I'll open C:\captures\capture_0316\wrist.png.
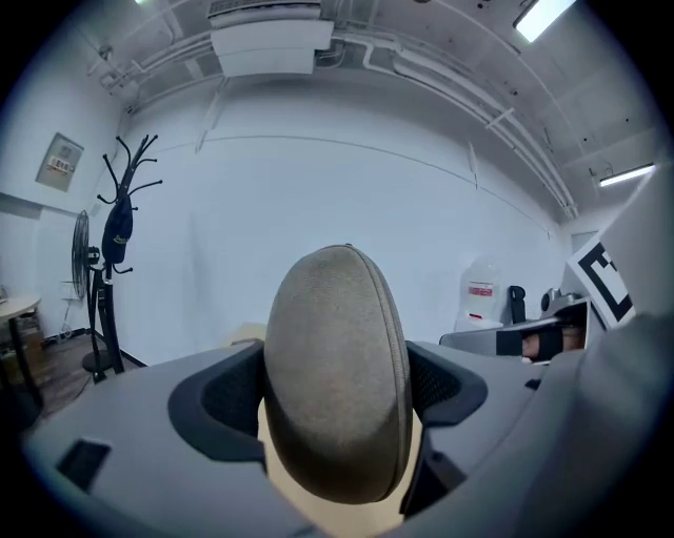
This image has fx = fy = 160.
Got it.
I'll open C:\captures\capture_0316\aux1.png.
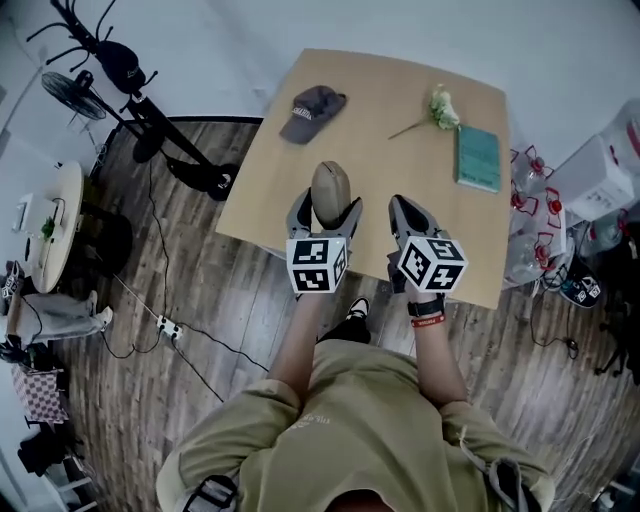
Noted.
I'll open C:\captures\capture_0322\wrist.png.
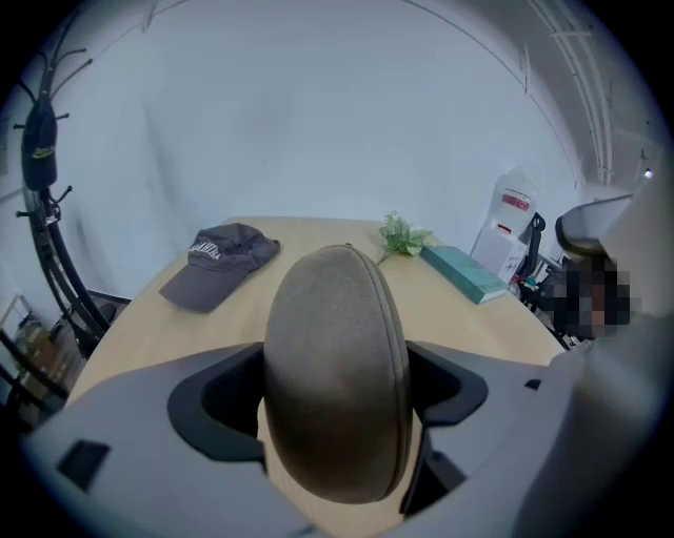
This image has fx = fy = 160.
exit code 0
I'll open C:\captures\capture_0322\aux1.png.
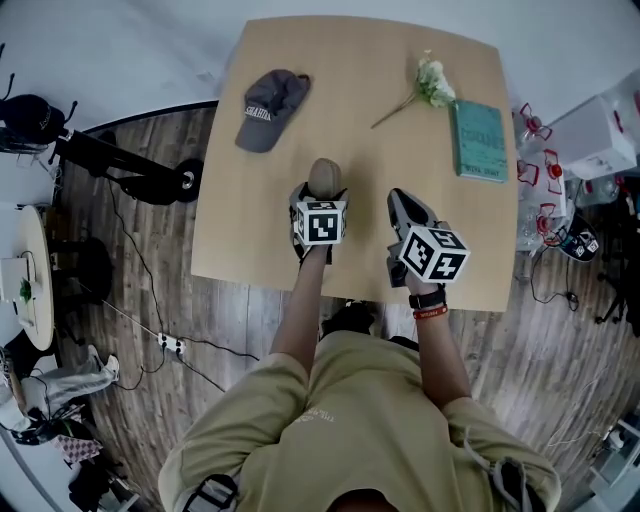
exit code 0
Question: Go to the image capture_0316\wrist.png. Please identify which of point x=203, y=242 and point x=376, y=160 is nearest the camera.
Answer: point x=203, y=242

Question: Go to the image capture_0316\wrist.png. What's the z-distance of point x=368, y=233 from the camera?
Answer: approx. 126 centimetres

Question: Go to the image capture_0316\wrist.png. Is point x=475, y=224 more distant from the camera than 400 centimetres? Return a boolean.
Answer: false

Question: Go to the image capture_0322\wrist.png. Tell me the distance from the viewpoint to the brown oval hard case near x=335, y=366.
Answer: approx. 7 centimetres

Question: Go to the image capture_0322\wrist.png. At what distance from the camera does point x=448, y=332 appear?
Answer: approx. 25 centimetres

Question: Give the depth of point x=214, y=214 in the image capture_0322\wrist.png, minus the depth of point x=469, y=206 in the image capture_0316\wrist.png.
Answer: -74 centimetres

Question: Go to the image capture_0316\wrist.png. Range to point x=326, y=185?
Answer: approx. 122 centimetres

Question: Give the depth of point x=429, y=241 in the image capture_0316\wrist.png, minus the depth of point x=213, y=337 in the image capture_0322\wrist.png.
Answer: 117 centimetres

